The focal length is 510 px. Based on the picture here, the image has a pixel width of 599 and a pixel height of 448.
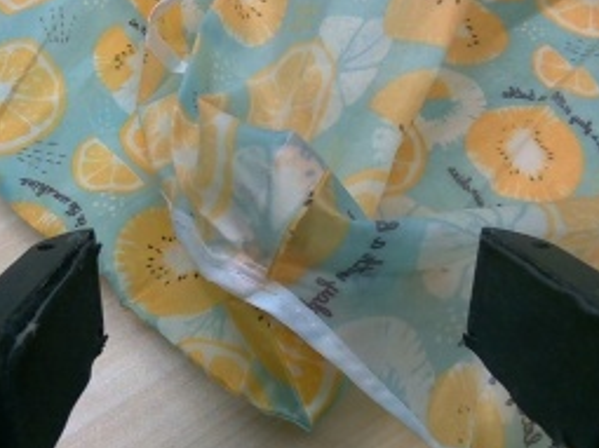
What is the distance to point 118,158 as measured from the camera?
0.191 meters

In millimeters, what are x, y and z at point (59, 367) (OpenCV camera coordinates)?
(-38, 23, 77)

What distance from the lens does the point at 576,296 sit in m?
0.077

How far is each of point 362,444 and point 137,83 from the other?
6.36 inches

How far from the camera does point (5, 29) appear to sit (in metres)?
0.211

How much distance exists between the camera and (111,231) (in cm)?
17.8

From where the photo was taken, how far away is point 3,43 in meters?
0.209

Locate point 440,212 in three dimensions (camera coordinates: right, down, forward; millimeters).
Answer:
(50, -4, 190)

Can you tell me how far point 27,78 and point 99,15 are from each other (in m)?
0.043

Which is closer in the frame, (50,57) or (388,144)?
(388,144)

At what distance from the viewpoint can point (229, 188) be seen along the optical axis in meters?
0.137

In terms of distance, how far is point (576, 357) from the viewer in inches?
3.03

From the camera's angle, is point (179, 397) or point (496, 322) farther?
point (179, 397)

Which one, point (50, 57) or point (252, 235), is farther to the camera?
point (50, 57)

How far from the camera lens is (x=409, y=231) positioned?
15.0 centimetres

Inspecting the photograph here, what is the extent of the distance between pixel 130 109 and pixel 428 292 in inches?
5.29

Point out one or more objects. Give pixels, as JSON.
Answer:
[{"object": "patterned cloth bag", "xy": [360, 137]}]

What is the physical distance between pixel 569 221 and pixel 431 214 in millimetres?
47
